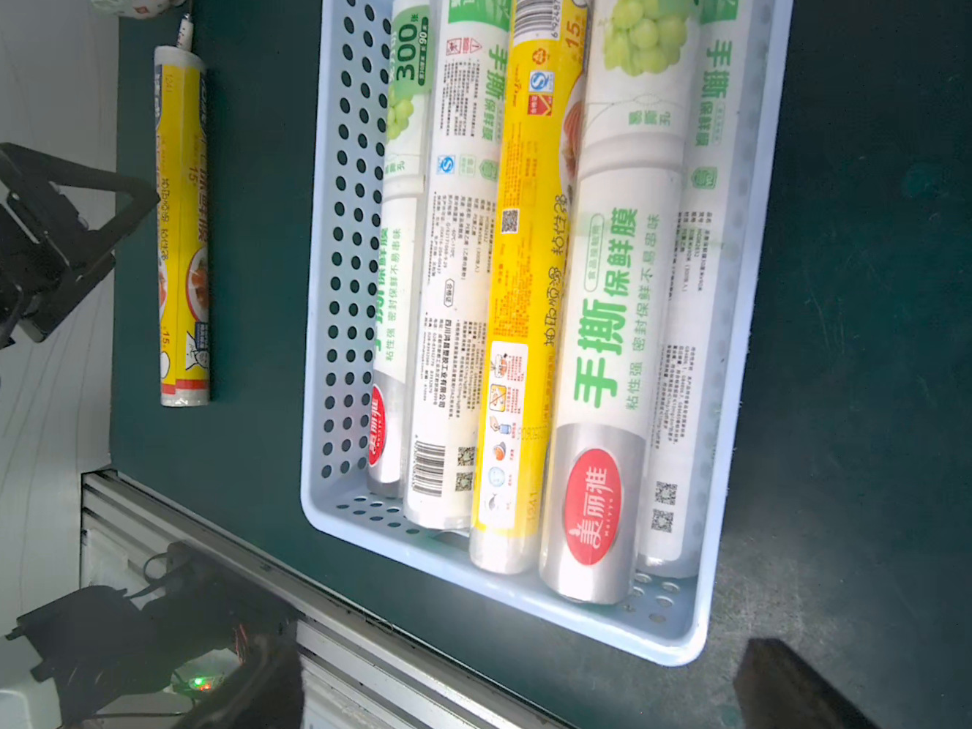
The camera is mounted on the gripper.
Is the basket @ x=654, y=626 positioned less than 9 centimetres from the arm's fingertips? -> Nope
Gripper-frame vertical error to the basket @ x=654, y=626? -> Down by 10.5 centimetres
